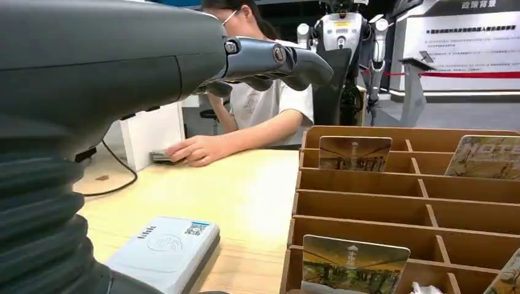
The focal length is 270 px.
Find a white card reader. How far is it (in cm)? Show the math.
Pixel: (165, 247)
Edges: (136, 234), (211, 268)
Size in pixels = sqrt((211 - 136)^2 + (268 - 234)^2) = 82 px
Actual size ≈ 8.2 cm
Distance = focal length * actual size / size in pixels = 270 * 8.2 / 82 = 27.0 cm
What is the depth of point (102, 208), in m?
0.373
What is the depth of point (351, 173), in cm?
21.1
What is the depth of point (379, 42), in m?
1.512
